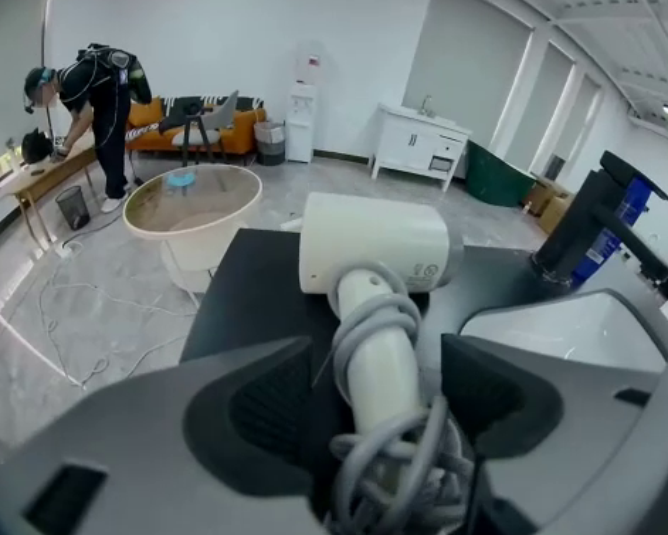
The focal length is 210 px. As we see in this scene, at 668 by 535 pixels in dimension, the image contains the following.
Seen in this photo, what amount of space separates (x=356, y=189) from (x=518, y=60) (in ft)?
8.770

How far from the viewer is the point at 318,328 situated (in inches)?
5.37

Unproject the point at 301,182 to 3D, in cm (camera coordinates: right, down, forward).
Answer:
(-30.4, -73.7, 179.5)

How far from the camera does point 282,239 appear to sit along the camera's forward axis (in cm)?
19.1

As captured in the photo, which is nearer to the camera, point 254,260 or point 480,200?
point 254,260

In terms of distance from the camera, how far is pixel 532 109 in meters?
1.554

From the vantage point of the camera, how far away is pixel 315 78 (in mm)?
1556

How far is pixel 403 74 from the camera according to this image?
1.586 m

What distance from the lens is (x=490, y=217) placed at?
1.783 metres

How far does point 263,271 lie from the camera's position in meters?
0.163

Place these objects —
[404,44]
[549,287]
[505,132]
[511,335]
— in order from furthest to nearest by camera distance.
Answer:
[505,132] → [404,44] → [549,287] → [511,335]

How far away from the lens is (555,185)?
1698mm

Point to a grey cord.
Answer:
[399, 470]

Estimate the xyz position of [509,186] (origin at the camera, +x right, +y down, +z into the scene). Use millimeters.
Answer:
(2006, -898, 1813)

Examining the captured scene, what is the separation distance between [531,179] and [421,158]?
1460 millimetres

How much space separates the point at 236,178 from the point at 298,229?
46.5 centimetres

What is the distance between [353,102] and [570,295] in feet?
8.023

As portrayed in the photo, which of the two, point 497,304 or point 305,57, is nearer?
point 497,304
